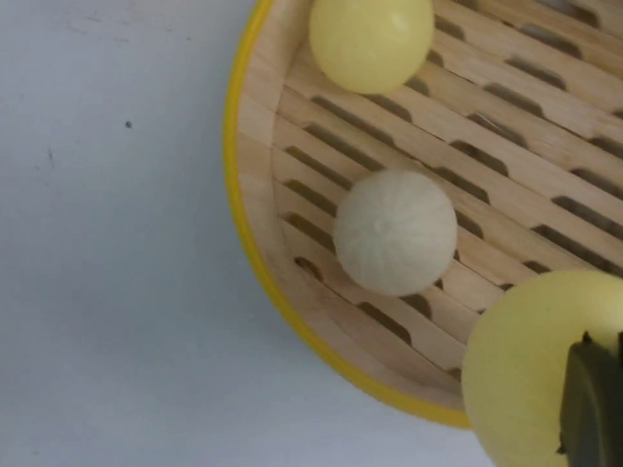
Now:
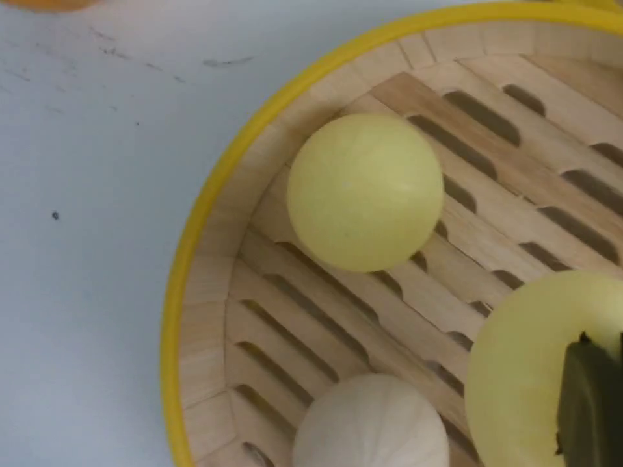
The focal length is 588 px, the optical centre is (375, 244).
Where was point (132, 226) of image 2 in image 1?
[189, 122]
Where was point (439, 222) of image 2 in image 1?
[432, 53]
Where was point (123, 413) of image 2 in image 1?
[192, 276]
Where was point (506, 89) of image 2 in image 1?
out of view
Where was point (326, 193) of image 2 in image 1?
[340, 26]
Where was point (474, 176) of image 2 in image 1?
[462, 11]
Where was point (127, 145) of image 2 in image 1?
[181, 58]
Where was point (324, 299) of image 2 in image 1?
[348, 132]
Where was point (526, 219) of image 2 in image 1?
[507, 37]
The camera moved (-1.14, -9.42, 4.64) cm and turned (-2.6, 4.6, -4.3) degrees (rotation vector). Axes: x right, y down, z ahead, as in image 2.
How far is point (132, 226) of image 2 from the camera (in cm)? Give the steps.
Same point in image 1: (189, 122)
Lens distortion: small
Corrected for the turn = (189, 122) rotated by (2.6, -4.6, 4.3) degrees = (144, 74)
Parallax in y = 74 − 226 = -152 px
Pixels from centre = 74 − 244 = -170 px
Depth = (focal length × move down − pixels from centre × move ahead) / parallax = (588 × (-9.42) − (-170) × 4.64) / (-152) = (-5538.96 − (-788.8)) / (-152) = -4750.16 / (-152) = 31.3 cm
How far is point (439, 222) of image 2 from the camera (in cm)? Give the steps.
Same point in image 1: (432, 53)
Lens distortion: small
Corrected for the turn = (432, 53) rotated by (2.6, -4.6, 4.3) degrees = (400, 27)
Parallax in y = 27 − 222 = -195 px
Pixels from centre = 27 − 244 = -217 px
Depth = (focal length × move down − pixels from centre × move ahead) / parallax = (588 × (-9.42) − (-217) × 4.64) / (-195) = (-5538.96 − (-1006.88)) / (-195) = -4532.08 / (-195) = 23.2 cm
